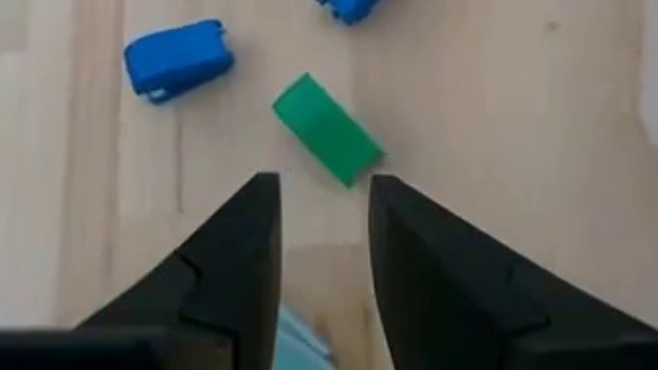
how far ahead along the gripper direction is the green stapler
=> 9.8 cm
